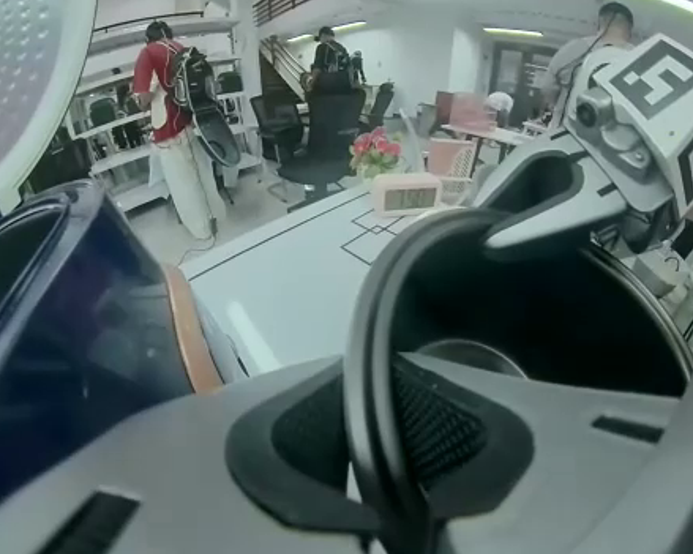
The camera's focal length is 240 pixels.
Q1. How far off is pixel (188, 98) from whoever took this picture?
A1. Approx. 43.8 in

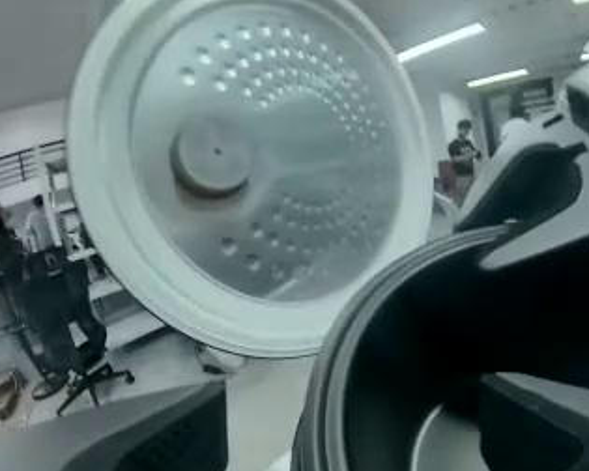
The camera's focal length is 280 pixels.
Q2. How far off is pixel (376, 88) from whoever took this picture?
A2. Approx. 9.0 in

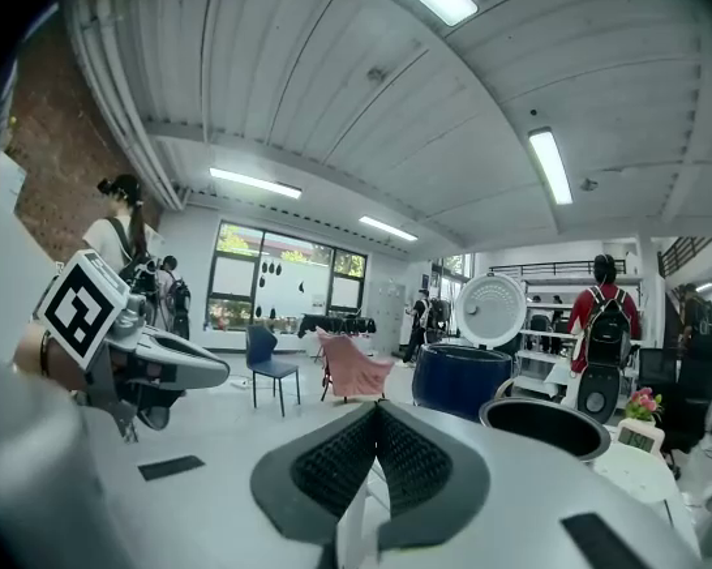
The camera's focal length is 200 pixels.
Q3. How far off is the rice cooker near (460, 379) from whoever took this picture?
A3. Approx. 15.5 in

